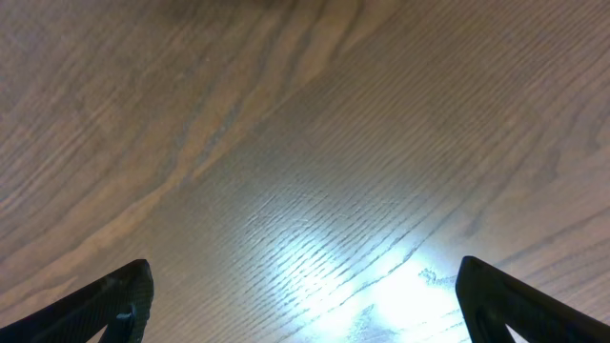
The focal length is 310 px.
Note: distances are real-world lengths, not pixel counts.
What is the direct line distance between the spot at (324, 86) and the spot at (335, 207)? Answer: I'd say 9.6 centimeters.
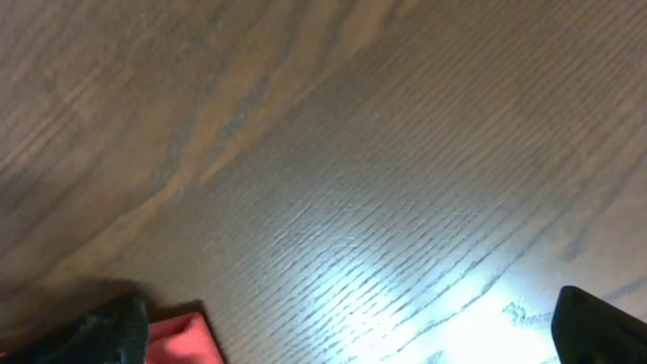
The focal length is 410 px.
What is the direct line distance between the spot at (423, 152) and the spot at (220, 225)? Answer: I'd say 13.3 centimeters.
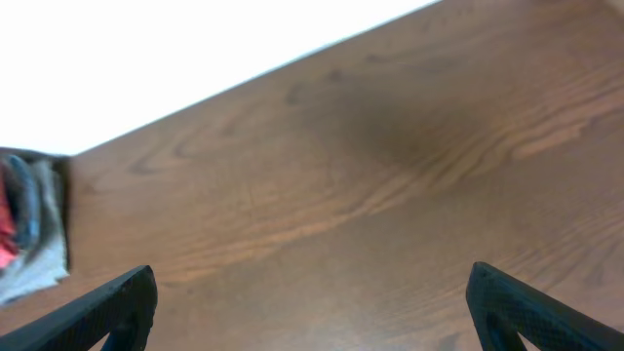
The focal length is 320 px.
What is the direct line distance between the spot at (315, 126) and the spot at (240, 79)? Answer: I'd say 20.1 centimeters.
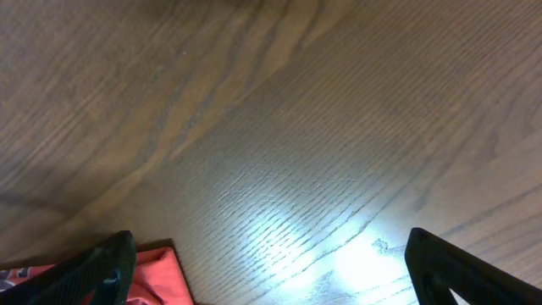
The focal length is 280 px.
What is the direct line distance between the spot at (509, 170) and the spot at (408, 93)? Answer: I'd say 11.8 centimeters.
